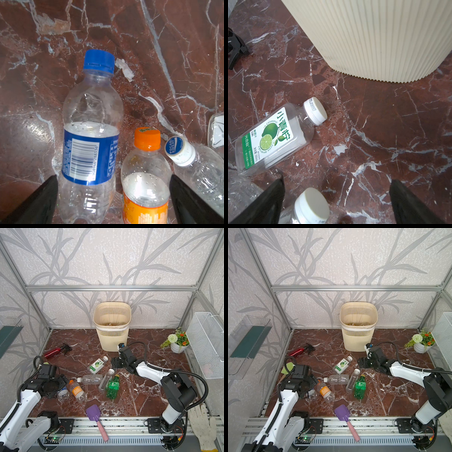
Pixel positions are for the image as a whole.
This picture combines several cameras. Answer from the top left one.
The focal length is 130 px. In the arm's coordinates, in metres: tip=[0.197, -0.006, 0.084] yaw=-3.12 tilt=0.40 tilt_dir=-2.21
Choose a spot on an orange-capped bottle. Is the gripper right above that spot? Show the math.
Orange-capped bottle: pixel (146, 174)
Going straight down, the gripper lands at: (105, 167)
Offset right in the picture: about 0.047 m
Offset up in the picture: about -0.019 m
Picture right, in the arm's axes = (cos(yaw), sin(yaw)) = (cos(-3.12), sin(-3.12)) = (-1.000, -0.022)
Picture up, in the arm's axes = (-sin(yaw), cos(yaw)) = (0.022, -1.000)
Move = offset right * picture right + offset up * picture up = 0.047 * (-1.000, -0.022) + (-0.019) * (0.022, -1.000) = (-0.047, 0.018) m
Target = tip + move = (0.197, -0.006) + (-0.047, 0.018) = (0.150, 0.012) m
Length of the move = sqrt((-0.047)^2 + 0.018^2) = 0.050 m
Lined up (within 0.02 m)? 0.050 >= 0.02, so no
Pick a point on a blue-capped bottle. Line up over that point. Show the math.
Blue-capped bottle: pixel (89, 139)
Going straight down, the gripper lands at: (105, 167)
Offset right in the picture: about -0.013 m
Offset up in the picture: about 0.026 m
Picture right, in the arm's axes = (cos(yaw), sin(yaw)) = (cos(-3.12), sin(-3.12)) = (-1.000, -0.022)
Picture up, in the arm's axes = (-sin(yaw), cos(yaw)) = (0.022, -1.000)
Move = offset right * picture right + offset up * picture up = -0.013 * (-1.000, -0.022) + 0.026 * (0.022, -1.000) = (0.014, -0.026) m
Target = tip + move = (0.197, -0.006) + (0.014, -0.026) = (0.211, -0.032) m
Length of the move = sqrt(0.014^2 + (-0.026)^2) = 0.030 m
Lined up already (within 0.02 m)? 0.030 >= 0.02, so no
